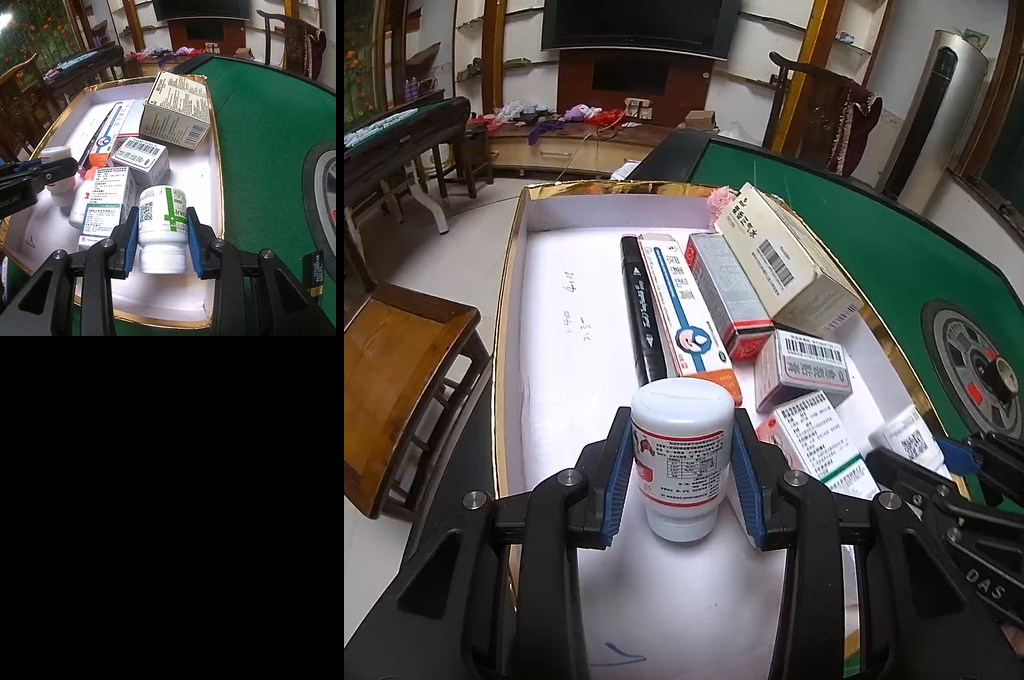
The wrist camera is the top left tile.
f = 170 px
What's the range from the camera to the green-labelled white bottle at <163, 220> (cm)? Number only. 9.6
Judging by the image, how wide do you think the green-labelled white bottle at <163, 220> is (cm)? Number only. 3.1
